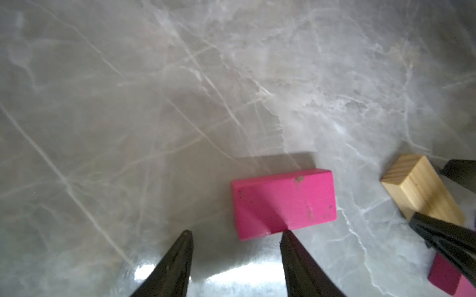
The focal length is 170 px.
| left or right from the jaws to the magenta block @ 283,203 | right |
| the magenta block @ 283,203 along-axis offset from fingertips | 0.007 m |
